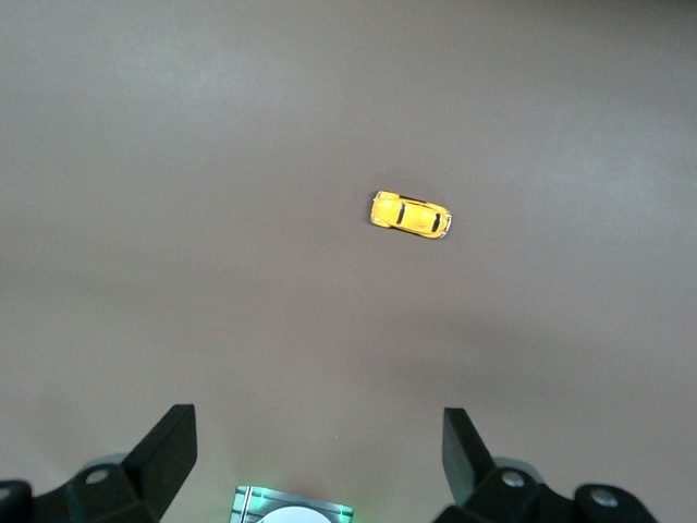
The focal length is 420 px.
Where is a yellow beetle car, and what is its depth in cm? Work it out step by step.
Position in the image: (417, 217)
Opposite edges: (373, 206), (449, 224)
Size in the image = √((449 - 373)² + (224 - 206)²) = 78 px
Real size ≈ 10.7 cm
Distance from the camera = focal length · real size / size in the image = 420 · 10.7 / 78 = 57.6 cm
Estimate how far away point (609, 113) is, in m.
0.569
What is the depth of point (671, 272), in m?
0.614
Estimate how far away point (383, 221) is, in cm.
57.8
